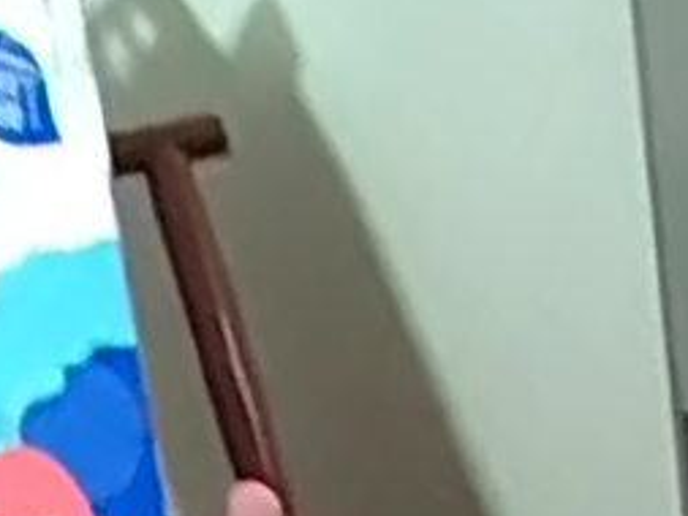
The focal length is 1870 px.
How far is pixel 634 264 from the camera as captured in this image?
1.223m

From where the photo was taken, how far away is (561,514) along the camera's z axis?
4.634 feet

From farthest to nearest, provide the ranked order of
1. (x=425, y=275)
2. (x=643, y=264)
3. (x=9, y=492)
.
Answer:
(x=425, y=275)
(x=643, y=264)
(x=9, y=492)

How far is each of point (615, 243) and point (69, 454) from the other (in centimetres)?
38.2

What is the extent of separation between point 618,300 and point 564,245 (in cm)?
5.3

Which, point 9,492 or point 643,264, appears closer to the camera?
point 9,492

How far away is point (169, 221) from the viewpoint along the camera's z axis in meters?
1.307

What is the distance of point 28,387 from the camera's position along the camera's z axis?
3.543 feet

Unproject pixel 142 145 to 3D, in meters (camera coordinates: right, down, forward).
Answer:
(-0.139, -0.078, 1.306)

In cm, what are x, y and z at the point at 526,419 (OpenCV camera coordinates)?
(13.4, 11.9, 137.3)

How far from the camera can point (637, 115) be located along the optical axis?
3.964 ft

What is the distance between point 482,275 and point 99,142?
13.05 inches

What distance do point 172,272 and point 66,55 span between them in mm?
195

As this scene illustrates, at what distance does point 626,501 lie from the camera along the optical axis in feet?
4.451

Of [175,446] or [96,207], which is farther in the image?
[175,446]

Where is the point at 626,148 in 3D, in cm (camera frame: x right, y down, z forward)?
(18.4, -7.2, 121.7)

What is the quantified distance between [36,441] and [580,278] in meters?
0.399

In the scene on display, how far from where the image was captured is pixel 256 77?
1.495m

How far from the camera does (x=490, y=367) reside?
137.4 centimetres

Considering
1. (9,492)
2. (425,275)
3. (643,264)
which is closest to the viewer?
(9,492)

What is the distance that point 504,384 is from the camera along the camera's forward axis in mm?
1371

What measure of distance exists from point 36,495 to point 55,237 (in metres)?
0.155

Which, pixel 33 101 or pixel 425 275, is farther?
pixel 425 275
